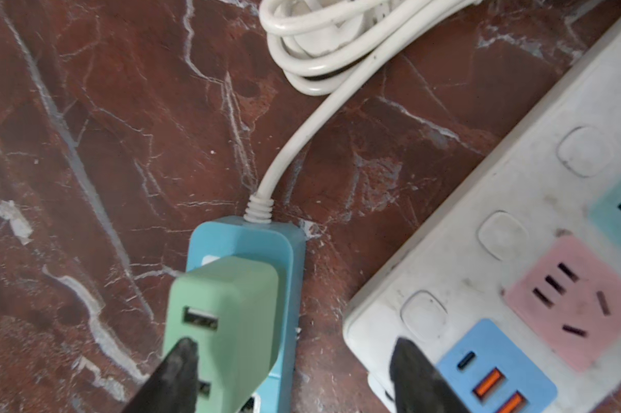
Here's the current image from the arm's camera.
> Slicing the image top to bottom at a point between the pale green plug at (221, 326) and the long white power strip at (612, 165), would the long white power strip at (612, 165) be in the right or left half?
Right
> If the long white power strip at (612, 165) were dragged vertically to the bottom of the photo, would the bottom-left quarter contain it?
No
